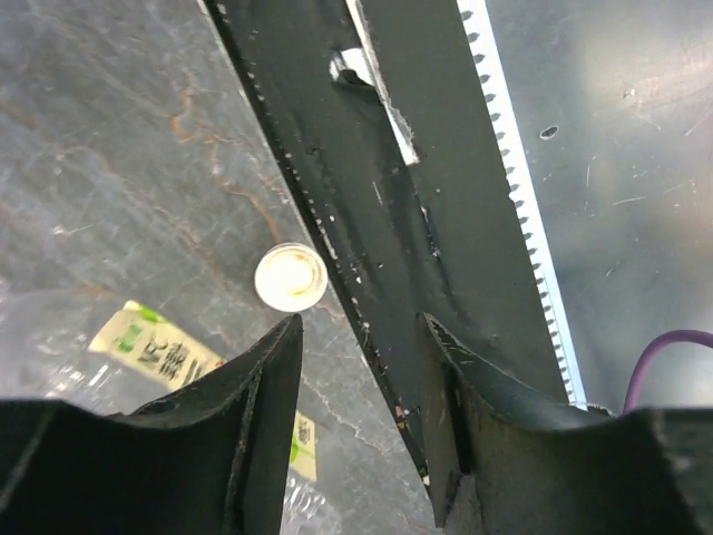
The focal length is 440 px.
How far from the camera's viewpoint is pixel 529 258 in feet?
0.910

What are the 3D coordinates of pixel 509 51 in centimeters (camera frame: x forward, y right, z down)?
(23.5, 8.0, -11.8)

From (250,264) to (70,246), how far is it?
9.9 cm

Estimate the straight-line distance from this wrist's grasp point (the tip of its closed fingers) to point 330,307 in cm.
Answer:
12.7

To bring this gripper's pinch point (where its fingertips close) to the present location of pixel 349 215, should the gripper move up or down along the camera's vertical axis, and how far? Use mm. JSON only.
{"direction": "up", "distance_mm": 50}

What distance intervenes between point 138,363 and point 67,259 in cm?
8.6

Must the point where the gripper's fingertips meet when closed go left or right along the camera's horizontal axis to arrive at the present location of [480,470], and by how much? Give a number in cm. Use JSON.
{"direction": "right", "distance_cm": 2.1}

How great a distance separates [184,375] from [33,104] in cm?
15.6

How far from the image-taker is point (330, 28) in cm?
22.2

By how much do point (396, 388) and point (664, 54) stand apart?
10.20 inches

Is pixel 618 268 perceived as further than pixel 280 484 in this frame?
Yes

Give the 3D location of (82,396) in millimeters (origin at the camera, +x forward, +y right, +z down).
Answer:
(273, -177, 80)

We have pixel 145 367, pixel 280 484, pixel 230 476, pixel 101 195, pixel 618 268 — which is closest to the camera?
pixel 230 476

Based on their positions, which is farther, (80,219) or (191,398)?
(80,219)

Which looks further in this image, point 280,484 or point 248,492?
point 280,484

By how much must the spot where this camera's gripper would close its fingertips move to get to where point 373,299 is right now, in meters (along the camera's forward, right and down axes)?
(0.126, 0.009, 0.000)

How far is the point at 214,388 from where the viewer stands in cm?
8.6

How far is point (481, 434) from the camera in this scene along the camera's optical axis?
6.8 cm

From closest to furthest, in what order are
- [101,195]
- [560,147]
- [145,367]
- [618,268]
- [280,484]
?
[280,484] < [145,367] < [101,195] < [560,147] < [618,268]

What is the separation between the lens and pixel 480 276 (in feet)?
0.908

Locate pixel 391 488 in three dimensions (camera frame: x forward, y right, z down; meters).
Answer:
(0.332, 0.022, 0.168)

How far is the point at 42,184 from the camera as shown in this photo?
0.752 ft

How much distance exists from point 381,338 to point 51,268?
198mm

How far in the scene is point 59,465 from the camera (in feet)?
0.120

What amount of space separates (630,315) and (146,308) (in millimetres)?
320

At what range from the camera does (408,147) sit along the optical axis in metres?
0.245

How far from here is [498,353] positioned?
29.9 centimetres
